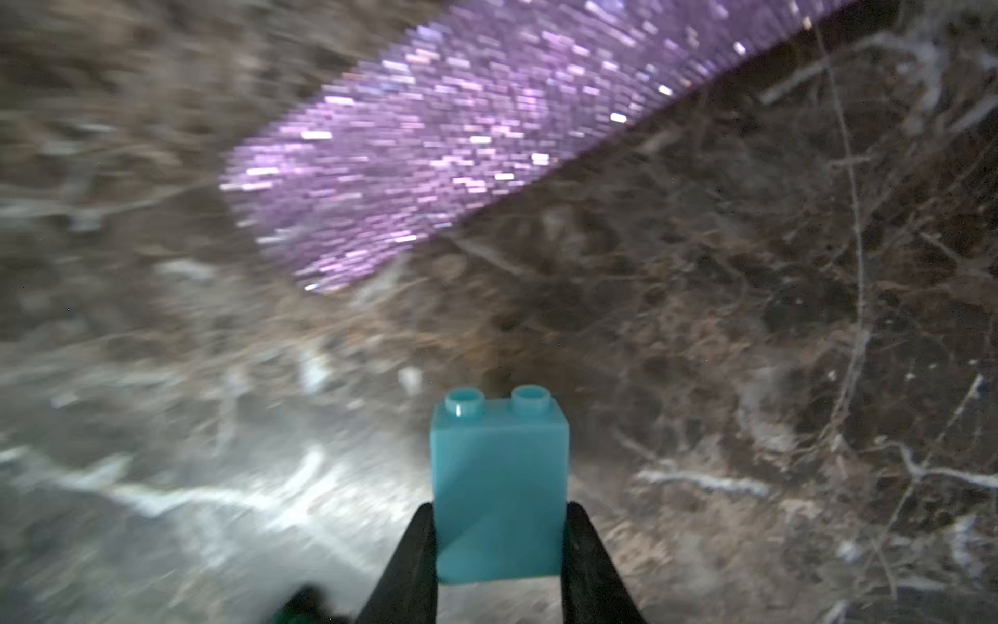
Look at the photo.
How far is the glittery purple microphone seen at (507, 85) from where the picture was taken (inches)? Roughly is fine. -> 3in
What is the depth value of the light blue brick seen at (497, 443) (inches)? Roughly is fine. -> 3in
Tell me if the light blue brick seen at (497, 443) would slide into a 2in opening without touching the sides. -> yes
